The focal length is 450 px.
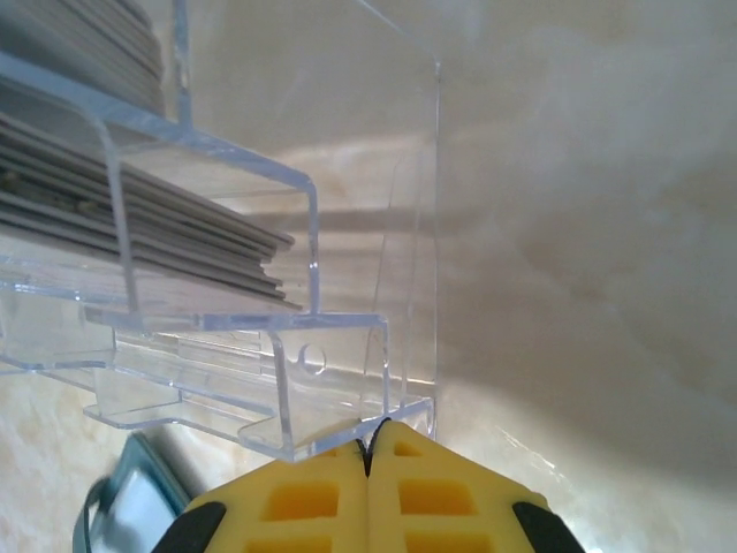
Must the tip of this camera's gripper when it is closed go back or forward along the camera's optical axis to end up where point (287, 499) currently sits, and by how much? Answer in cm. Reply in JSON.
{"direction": "back", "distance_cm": 2.3}

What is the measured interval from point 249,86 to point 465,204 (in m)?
0.076

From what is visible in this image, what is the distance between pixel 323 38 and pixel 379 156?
0.118ft

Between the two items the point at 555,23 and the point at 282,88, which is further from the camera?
the point at 282,88

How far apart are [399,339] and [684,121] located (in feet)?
0.243

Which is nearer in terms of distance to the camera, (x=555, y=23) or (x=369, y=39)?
(x=555, y=23)

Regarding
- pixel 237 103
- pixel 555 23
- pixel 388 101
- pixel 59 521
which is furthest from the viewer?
pixel 59 521

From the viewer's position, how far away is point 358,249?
0.119 metres

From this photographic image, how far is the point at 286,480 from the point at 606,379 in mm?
66

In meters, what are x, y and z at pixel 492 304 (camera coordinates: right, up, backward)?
(0.028, -0.005, -0.102)

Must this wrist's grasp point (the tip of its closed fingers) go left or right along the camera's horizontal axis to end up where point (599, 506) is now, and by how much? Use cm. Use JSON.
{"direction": "right", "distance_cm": 4.8}

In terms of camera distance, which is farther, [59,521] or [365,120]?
[59,521]

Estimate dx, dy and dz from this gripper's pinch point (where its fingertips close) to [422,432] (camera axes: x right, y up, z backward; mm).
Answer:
(13, -3, -22)

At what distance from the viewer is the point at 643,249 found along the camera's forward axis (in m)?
0.085

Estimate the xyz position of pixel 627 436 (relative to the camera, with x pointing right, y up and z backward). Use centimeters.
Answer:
(5.2, -3.1, -9.0)

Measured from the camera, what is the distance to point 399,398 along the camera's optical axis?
116 mm

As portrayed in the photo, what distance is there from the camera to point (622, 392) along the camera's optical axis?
9.0cm

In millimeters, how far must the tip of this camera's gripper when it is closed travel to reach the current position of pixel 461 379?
29

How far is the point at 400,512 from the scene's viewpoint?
2.41 inches

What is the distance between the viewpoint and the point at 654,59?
81mm

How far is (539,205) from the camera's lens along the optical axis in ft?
0.310

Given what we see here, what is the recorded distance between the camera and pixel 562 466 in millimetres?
98

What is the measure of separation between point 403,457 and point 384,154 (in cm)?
7.1

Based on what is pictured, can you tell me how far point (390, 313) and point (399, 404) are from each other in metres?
0.023

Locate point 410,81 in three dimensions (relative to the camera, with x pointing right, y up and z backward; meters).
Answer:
(0.010, 0.047, -0.107)

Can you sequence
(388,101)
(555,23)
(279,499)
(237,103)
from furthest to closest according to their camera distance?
(237,103)
(388,101)
(555,23)
(279,499)

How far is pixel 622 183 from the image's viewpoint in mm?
86
